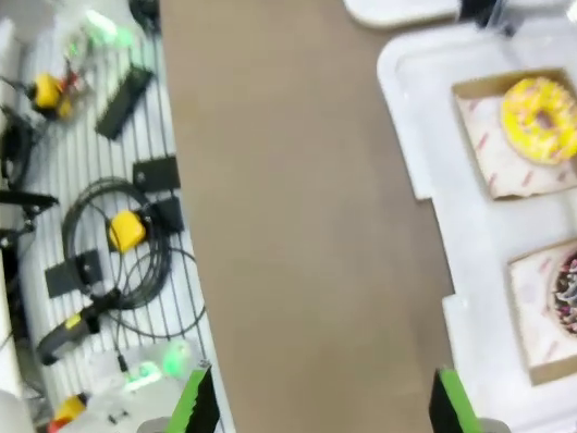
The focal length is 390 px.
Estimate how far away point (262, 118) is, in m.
0.431
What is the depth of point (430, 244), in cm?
39.0
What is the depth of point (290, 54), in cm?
42.4
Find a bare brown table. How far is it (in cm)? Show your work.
Pixel: (303, 214)
Edges: (199, 275), (436, 224)
Span in pixels = sqrt((436 - 199)^2 + (275 - 224)^2) = 242 px
Actual span: about 26.9 cm
Distance = focal length * actual span / span in pixels = 390 * 26.9 / 242 = 43.4 cm
